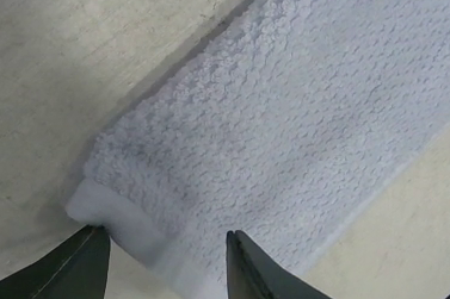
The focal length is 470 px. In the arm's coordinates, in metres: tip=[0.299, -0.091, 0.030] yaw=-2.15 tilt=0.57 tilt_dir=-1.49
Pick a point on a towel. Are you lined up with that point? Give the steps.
Towel: at (328, 85)
Where the gripper would land: (150, 218)
Gap right in the picture ≈ 0.070 m
Gap up in the picture ≈ 0.037 m
Picture right, in the arm's axes = (cos(yaw), sin(yaw)) = (cos(-2.15), sin(-2.15)) = (-0.547, -0.837)
Picture up, in the arm's axes = (-sin(yaw), cos(yaw)) = (0.837, -0.547)
Move = gap right × picture right + gap up × picture up = 0.070 × (-0.547, -0.837) + 0.037 × (0.837, -0.547) = (-0.007, -0.079) m
Goal = tip + move = (0.299, -0.091) + (-0.007, -0.079) = (0.292, -0.170) m
Distance to move = √((-0.007)² + (-0.079)²) = 0.079 m
Lined up (within 0.02 m)? 0.079 ≥ 0.02, so no
